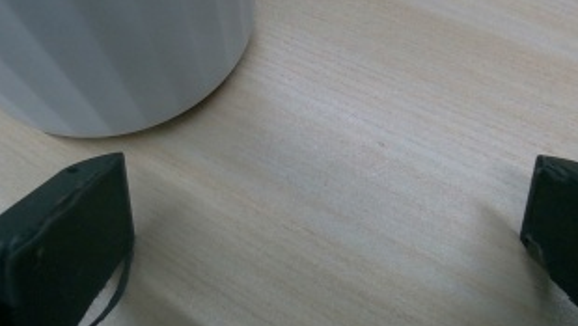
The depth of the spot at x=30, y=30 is 6.9 centimeters.
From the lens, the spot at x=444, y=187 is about 10.4 centimeters away.
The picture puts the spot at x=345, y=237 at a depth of 9.9 centimeters.
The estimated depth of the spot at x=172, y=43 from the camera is 8.7 centimeters.
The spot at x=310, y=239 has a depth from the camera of 9.9 centimeters.
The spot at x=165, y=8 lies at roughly 7.9 centimeters from the camera.
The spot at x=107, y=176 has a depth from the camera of 7.3 centimeters.
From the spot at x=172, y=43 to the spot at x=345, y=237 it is 6.0 centimeters.
